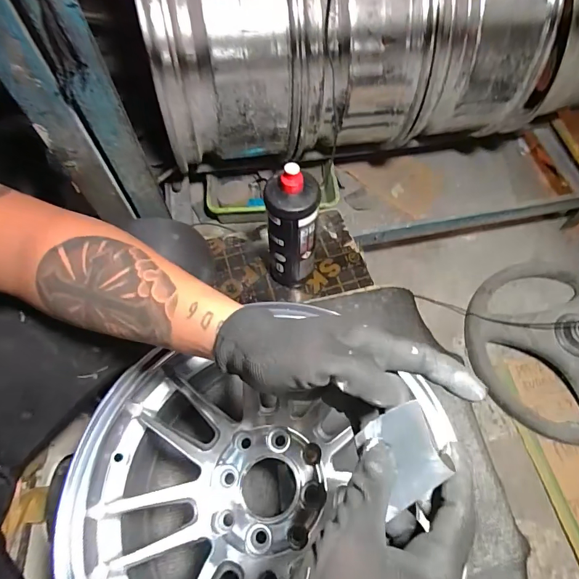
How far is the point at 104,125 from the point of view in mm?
472

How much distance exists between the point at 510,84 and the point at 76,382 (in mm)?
883

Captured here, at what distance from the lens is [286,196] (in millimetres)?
547

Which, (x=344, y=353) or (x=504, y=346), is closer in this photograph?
(x=344, y=353)

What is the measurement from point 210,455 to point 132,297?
0.734ft

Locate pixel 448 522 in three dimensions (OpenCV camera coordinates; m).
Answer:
(0.091, 0.131, 0.222)

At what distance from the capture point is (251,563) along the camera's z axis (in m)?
0.404

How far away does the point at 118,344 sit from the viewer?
44.2 centimetres

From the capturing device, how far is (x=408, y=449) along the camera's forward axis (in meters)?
0.240

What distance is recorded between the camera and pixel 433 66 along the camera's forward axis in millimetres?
685

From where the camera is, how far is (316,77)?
0.672m

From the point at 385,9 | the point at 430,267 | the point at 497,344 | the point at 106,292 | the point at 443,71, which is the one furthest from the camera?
the point at 430,267

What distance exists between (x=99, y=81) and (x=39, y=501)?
56.9 cm

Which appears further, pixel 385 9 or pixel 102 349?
pixel 385 9

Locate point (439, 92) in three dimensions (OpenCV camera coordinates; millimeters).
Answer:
(282, -368, 710)

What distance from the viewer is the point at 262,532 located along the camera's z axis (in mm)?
441

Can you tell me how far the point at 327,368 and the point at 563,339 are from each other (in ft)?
2.582

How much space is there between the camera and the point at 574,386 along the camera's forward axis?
78.8cm

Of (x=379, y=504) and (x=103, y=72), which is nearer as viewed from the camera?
(x=379, y=504)

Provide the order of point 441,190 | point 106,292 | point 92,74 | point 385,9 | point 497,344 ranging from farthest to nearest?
point 441,190
point 497,344
point 385,9
point 92,74
point 106,292

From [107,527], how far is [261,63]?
0.728 metres

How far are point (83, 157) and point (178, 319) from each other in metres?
0.339

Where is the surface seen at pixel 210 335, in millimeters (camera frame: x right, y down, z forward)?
(-56, 33, 293)
